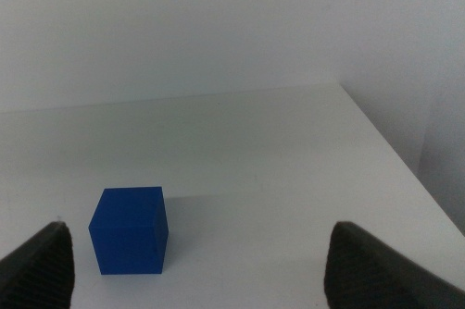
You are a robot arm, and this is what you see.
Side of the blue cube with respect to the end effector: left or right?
I'm going with left.

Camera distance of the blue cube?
I'd estimate 12.2 in.

